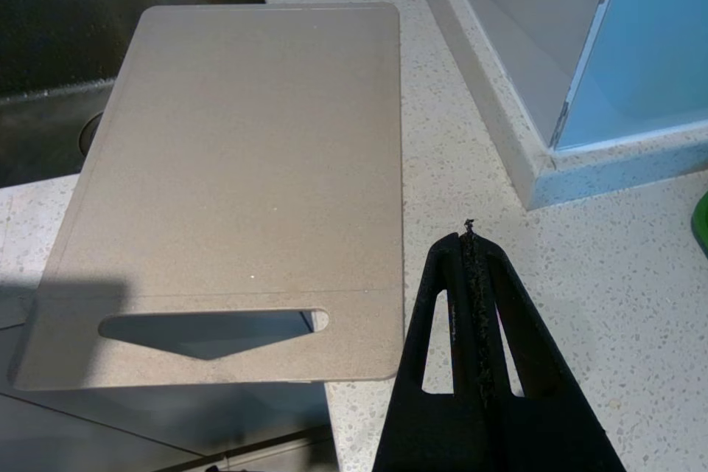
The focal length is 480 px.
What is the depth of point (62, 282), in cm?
33.2
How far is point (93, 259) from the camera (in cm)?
34.0
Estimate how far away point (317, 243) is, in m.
0.344
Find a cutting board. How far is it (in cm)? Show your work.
Location: (241, 183)
Endpoints: (71, 199), (401, 193)
Apparent size = sqrt((401 - 71)^2 + (199 - 193)^2) = 330 px
Physical size ≈ 25.7 cm
Distance from the camera = focal length * physical size / apparent size = 480 * 25.7 / 330 = 37.4 cm
